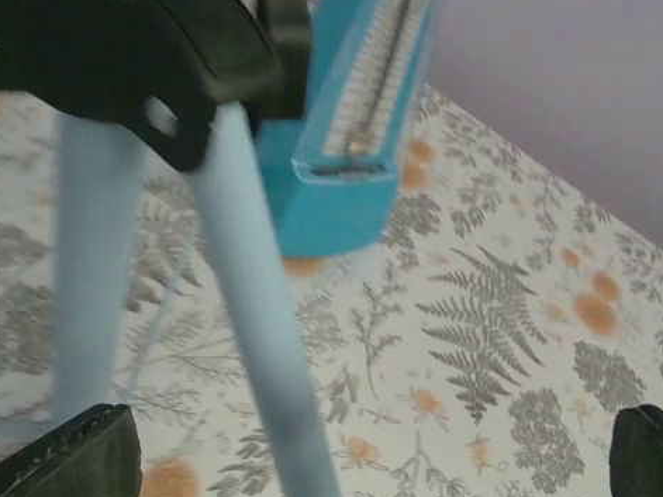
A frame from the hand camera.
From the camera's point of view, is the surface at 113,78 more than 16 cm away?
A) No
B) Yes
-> A) No
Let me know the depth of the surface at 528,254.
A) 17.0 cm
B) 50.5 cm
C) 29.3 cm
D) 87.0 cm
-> B) 50.5 cm
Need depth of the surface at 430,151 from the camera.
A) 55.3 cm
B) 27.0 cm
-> A) 55.3 cm
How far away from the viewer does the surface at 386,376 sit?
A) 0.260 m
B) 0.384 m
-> B) 0.384 m
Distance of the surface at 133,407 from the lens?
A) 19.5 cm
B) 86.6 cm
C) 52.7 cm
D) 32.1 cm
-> D) 32.1 cm
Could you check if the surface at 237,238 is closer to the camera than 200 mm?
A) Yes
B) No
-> A) Yes
